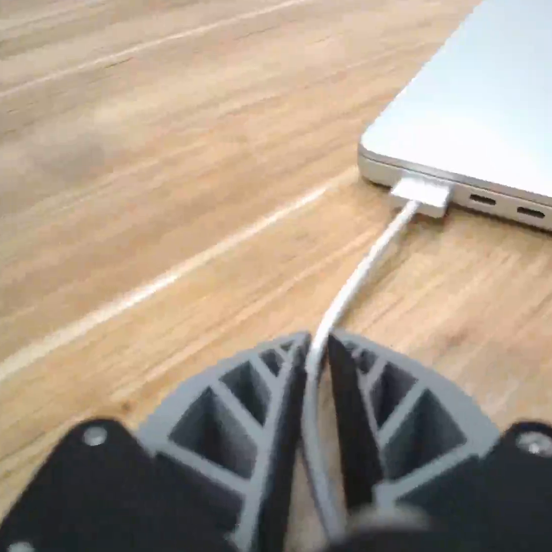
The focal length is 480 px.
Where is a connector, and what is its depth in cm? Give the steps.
Position in the image: (429, 191)
Endpoints: (393, 187), (448, 202)
Span in pixels = √((448 − 393)² + (202 − 187)²) = 57 px
Actual span ≈ 1.8 cm
Distance = focal length × actual span ÷ span in pixels = 480 × 1.8 ÷ 57 = 15.2 cm
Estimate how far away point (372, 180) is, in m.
0.168
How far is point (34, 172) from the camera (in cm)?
18.9
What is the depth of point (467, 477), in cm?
6.7
